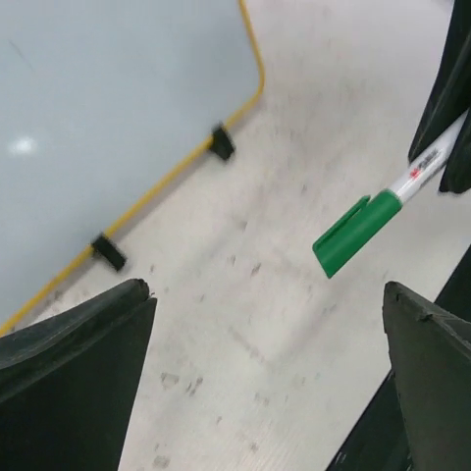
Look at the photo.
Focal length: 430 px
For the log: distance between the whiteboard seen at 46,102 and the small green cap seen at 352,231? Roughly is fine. 23 cm.
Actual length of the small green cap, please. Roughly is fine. 4 cm.
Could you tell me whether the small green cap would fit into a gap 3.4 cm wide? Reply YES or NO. YES.
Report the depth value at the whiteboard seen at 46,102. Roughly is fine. 28 cm.
